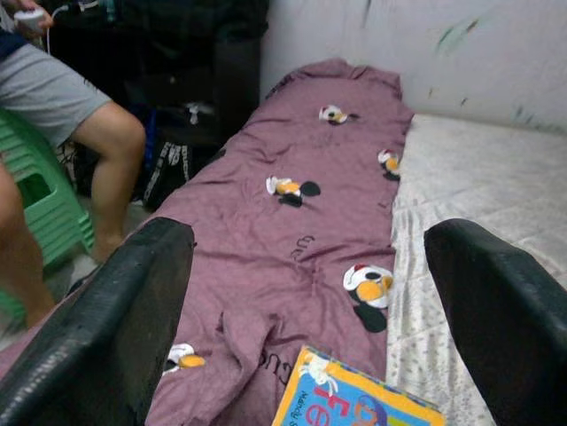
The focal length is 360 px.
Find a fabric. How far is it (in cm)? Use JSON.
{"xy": [42, 89], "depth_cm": 86.5}
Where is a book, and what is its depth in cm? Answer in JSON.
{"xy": [328, 392], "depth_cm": 42.2}
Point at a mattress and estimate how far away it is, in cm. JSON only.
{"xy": [494, 177], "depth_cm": 95.8}
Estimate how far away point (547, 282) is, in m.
0.065
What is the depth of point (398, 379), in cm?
48.1
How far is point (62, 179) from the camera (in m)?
1.025
